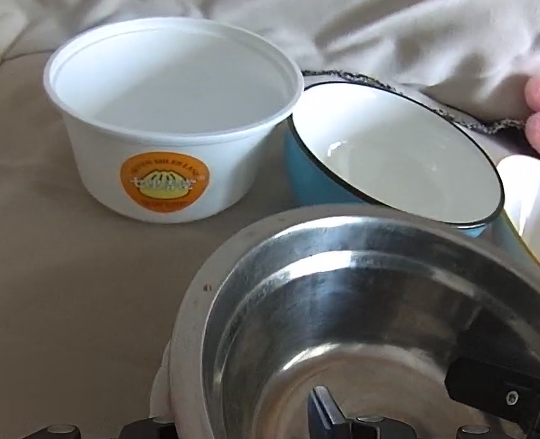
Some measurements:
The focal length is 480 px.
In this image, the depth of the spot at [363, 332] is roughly 0.174 m.
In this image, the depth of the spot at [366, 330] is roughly 0.174 m.
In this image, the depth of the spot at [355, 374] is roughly 0.168 m.
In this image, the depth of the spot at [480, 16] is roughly 0.449 m.
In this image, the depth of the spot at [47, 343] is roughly 0.213 m.
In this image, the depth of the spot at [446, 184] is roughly 0.293 m.
